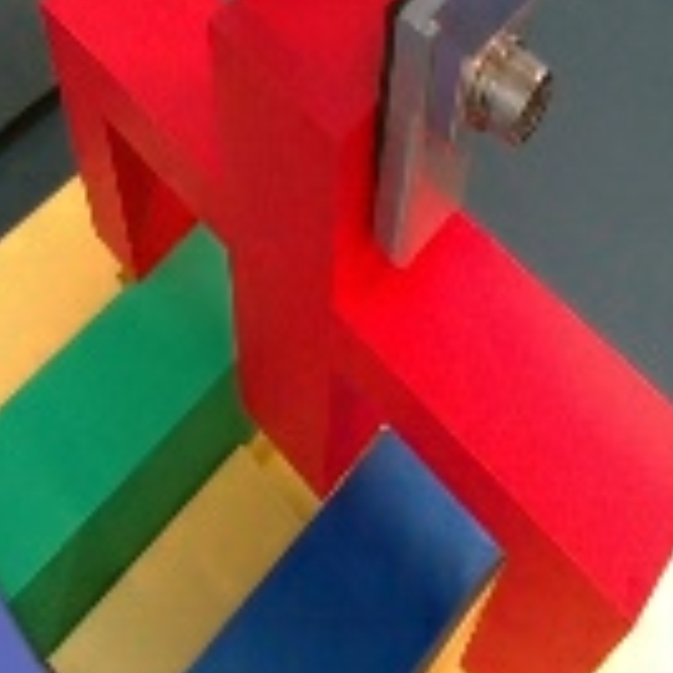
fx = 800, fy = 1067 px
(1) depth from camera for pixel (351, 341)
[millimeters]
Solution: It's roughly 145 mm from the lens.
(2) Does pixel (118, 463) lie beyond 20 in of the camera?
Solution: Nope
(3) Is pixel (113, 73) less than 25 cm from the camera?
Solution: Yep
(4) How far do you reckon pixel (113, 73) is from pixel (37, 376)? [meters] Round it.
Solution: Close to 0.07 m.
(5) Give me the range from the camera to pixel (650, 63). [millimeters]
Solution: 392 mm or so.
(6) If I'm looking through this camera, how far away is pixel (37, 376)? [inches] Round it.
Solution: About 8 in from the camera.
